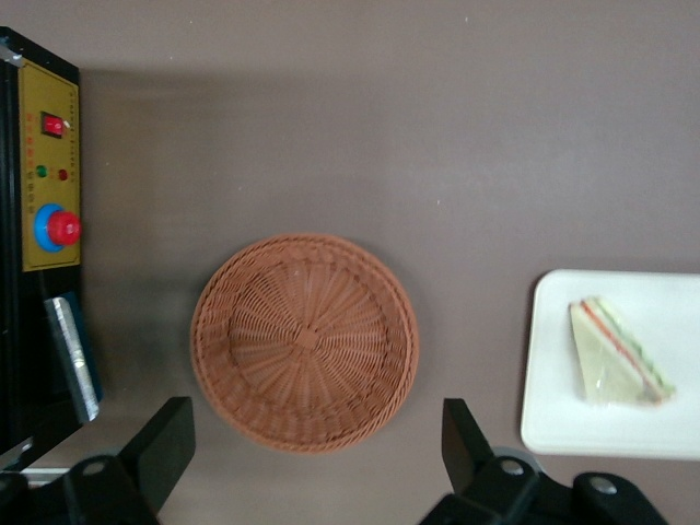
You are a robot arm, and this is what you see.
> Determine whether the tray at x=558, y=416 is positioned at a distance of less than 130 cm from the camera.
yes
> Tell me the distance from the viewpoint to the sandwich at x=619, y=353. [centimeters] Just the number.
59.4
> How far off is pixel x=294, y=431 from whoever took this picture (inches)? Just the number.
22.7
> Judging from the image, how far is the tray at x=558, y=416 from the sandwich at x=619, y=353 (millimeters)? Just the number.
123
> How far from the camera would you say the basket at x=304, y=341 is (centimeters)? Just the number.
58.0
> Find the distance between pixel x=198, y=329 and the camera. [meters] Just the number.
0.542
